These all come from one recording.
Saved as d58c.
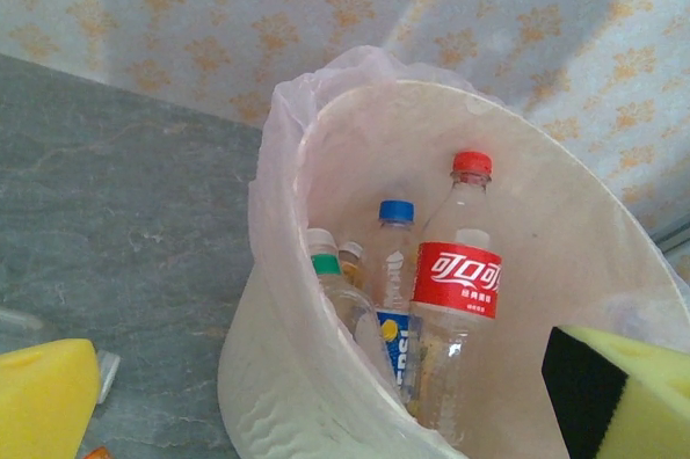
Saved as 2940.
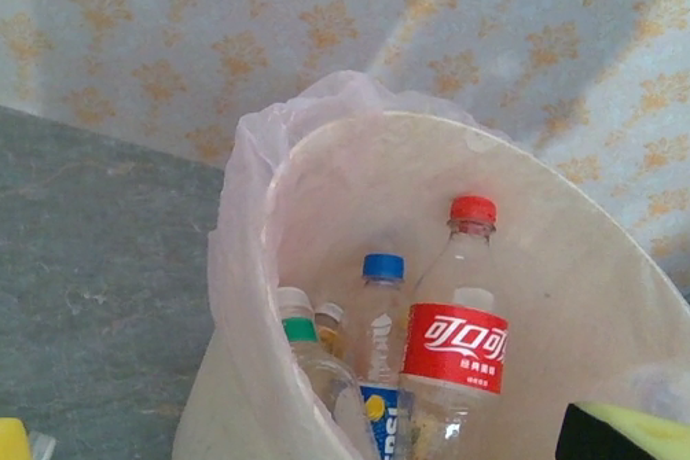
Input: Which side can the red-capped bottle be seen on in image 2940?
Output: right
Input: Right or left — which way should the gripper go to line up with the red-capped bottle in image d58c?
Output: right
